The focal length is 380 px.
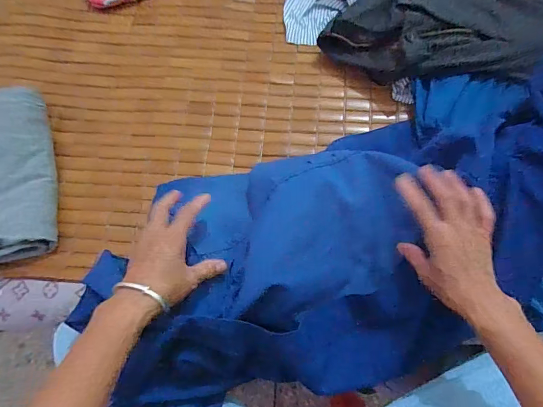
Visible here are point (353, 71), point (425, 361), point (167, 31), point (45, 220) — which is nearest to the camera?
point (425, 361)

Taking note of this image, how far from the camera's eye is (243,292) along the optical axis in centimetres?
42.6

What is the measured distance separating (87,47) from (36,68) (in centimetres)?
8.7

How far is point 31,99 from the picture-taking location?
587mm

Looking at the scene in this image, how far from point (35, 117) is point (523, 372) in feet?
2.204

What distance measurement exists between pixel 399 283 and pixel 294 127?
29.7 cm

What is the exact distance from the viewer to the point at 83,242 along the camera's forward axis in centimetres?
55.9

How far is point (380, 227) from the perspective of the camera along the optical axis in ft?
1.524

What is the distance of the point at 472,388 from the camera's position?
413mm

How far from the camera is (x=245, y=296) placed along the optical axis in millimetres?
424

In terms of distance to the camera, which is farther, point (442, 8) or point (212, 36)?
point (212, 36)

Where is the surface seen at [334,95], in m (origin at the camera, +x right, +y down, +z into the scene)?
(0.104, -0.170, 0.626)

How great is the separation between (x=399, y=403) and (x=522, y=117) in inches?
15.25

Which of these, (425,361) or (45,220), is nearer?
(425,361)

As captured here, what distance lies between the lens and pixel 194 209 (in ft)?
1.425

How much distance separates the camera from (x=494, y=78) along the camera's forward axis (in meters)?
0.553

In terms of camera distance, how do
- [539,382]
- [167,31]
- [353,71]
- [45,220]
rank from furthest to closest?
[167,31], [353,71], [45,220], [539,382]

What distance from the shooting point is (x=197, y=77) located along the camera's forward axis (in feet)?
2.130

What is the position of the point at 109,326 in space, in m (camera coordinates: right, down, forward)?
(-0.140, 0.109, 0.336)

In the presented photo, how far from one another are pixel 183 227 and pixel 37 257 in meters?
0.254

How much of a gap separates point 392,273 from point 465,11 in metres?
0.412

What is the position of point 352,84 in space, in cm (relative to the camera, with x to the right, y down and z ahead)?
(13.2, -18.6, 62.4)
